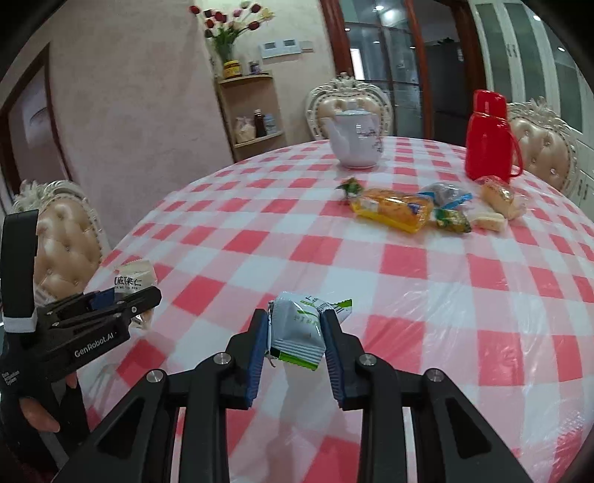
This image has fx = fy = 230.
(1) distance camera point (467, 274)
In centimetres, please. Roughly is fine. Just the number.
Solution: 20
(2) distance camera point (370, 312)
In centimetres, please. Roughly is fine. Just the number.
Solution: 19
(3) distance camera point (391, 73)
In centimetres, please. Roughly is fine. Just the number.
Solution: 120
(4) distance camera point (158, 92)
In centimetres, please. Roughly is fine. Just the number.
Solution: 73
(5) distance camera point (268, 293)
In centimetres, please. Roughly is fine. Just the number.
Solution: 24
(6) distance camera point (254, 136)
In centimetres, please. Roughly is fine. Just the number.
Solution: 108
